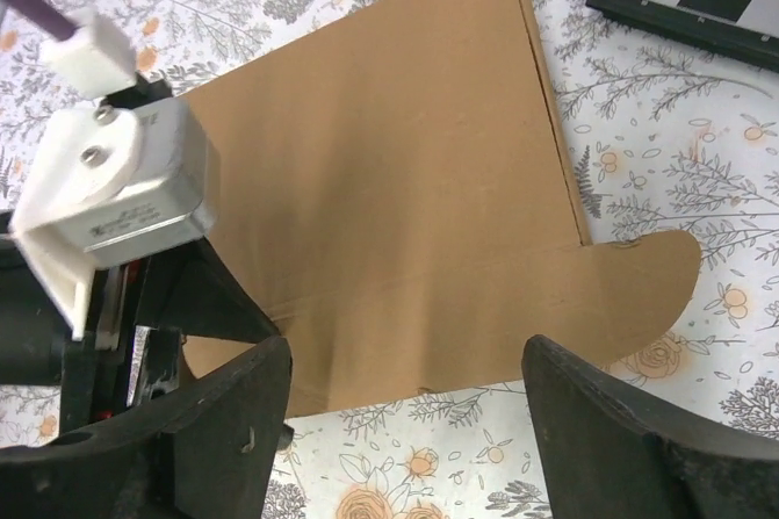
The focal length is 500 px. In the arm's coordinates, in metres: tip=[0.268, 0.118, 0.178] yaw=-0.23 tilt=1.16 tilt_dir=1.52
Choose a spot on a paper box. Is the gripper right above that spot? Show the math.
Paper box: at (398, 237)
Spot straight below the gripper: (499, 374)
Error right in the picture ≈ -0.056 m
Error up in the picture ≈ 0.082 m
Picture right, in the arm's axes = (cos(yaw), sin(yaw)) = (cos(-0.23), sin(-0.23)) = (0.974, -0.228)
Picture up, in the arm's axes = (-sin(yaw), cos(yaw)) = (0.228, 0.974)
Move = error right × picture right + error up × picture up = -0.056 × (0.974, -0.228) + 0.082 × (0.228, 0.974) = (-0.036, 0.093) m
Goal = tip + move = (0.268, 0.118) + (-0.036, 0.093) = (0.232, 0.211) m
Distance to move = √((-0.036)² + 0.093²) = 0.100 m
Lined up (within 0.02 m)? 0.100 ≥ 0.02, so no
